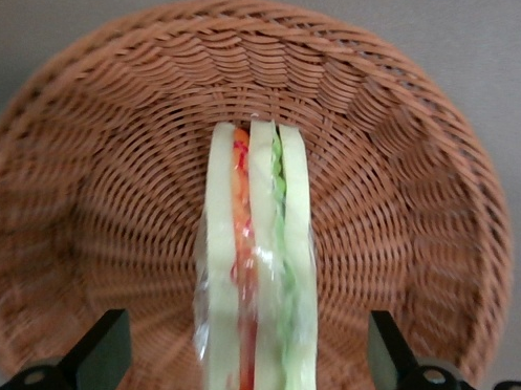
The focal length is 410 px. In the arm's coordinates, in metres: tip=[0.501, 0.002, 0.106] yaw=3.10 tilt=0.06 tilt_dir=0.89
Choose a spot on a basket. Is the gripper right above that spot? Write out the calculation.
Basket: at (87, 186)
Where the gripper would land: (257, 292)
Gap right in the image ≈ -0.114 m
Gap up in the image ≈ 0.034 m
Image right, in the arm's axes = (cos(yaw), sin(yaw)) = (cos(3.10), sin(3.10)) = (-0.999, 0.042)
Image up, in the arm's axes = (-sin(yaw), cos(yaw)) = (-0.042, -0.999)
Move = gap right · image right + gap up · image up = -0.114 · (-0.999, 0.042) + 0.034 · (-0.042, -0.999) = (0.112, -0.039) m
Goal = tip + move = (0.501, 0.002) + (0.112, -0.039) = (0.613, -0.037) m
Distance to move = √(0.112² + (-0.039)²) = 0.119 m
Lined up (within 0.02 m)? 0.119 ≥ 0.02, so no
